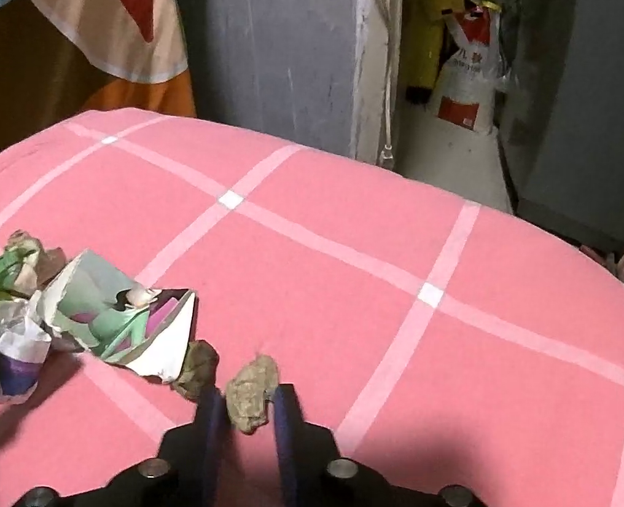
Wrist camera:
| the spot at pixel 349,162 z distance from camera | 0.214 m |
| the bedcover at 430,233–the printed sheet at 123,313 distance | 0.142 m |
| Euclidean distance the brown crumpled wad at 252,381 to the white sack at 466,79 | 1.405 m |
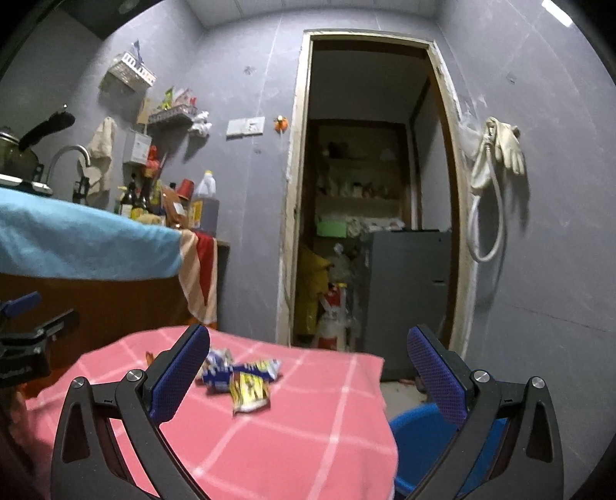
| the spot at pixel 161,152 z distance from camera | 0.954 m |
| the spot at pixel 118,276–the hose at 494,177 distance | 1.106 m |
| Euclidean distance the spot at pixel 216,242 to the spot at pixel 348,329 | 1.298 m |
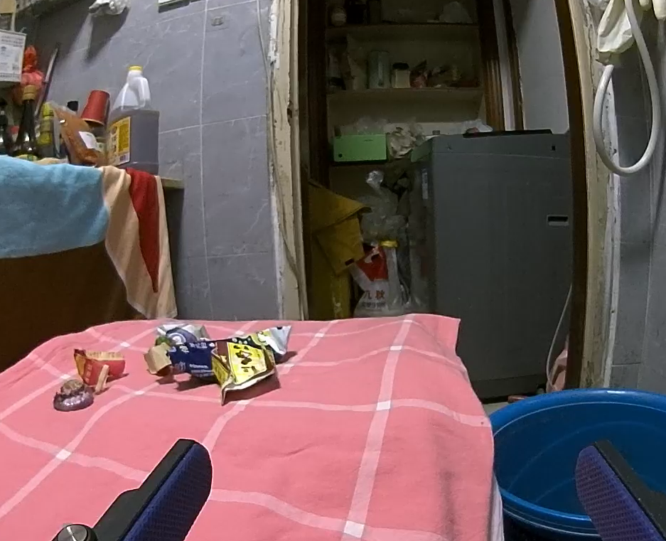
| the spot at pixel 311,143 z distance from camera | 2.081 m |
| the spot at pixel 599,240–the grey machine at 493,262 distance | 0.397 m |
| Euclidean distance the spot at pixel 549,387 to the spot at pixel 311,143 | 1.529 m |
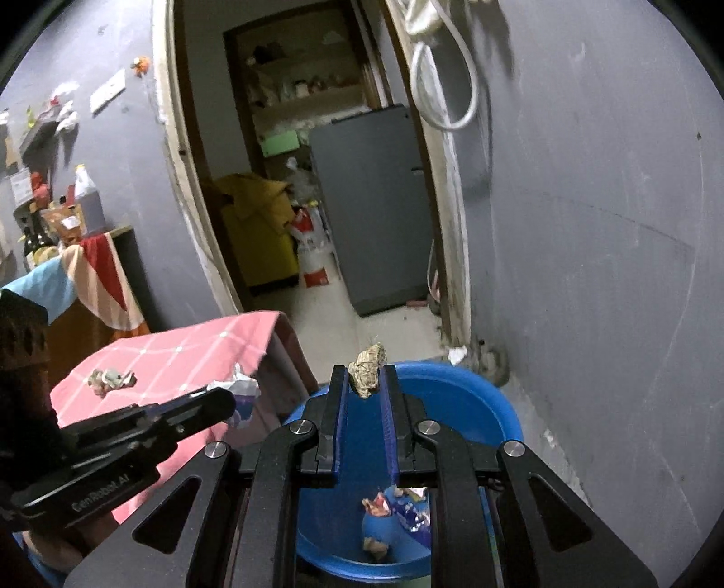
| the spot at pixel 531,133 z distance from camera | 0.407 m |
| the white scrap at 457,355–the blue tub at 498,407 distance | 0.673 m |
| Euclidean distance the crumpled brown paper wad at 368,364 to the spot at pixel 319,167 | 0.990 m |
